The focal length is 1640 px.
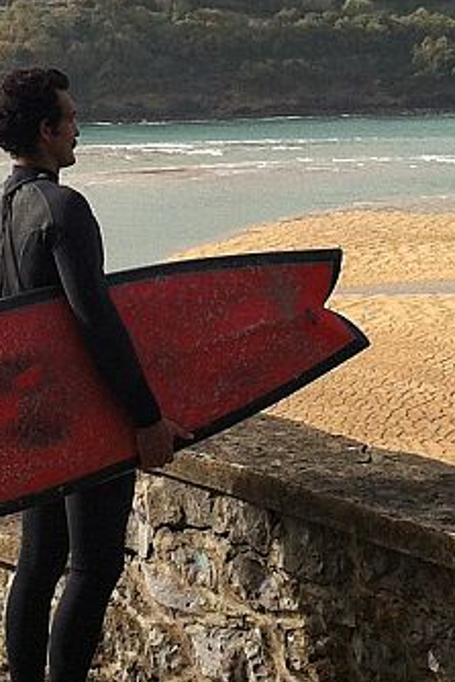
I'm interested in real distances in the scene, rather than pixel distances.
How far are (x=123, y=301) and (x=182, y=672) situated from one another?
0.82 m

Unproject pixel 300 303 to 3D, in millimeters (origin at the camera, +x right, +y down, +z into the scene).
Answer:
(163, -84, 3657)

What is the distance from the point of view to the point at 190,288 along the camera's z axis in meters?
3.51

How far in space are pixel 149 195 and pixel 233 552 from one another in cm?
3974

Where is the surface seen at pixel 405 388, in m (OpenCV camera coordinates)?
(1.74, 0.46, 16.18)

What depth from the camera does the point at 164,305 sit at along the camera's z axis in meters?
3.48

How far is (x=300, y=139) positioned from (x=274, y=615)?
6907 centimetres

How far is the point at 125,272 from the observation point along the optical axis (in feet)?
11.5

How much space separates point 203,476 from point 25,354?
1.74 feet

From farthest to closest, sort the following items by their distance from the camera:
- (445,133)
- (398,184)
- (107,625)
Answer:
1. (445,133)
2. (398,184)
3. (107,625)

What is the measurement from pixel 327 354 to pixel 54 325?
73cm

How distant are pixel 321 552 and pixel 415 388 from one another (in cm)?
1298

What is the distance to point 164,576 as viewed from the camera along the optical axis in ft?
11.8

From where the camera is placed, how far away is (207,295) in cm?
352

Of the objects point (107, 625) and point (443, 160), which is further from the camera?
point (443, 160)

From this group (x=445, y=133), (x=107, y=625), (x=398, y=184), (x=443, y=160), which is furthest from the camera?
(x=445, y=133)

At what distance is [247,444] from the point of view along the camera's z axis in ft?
11.9

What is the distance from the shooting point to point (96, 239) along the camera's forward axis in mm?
3044

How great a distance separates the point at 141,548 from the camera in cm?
366

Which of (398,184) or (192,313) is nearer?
(192,313)

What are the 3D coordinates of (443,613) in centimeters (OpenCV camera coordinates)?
(40, 50, 310)

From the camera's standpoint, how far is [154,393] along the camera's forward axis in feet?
10.8
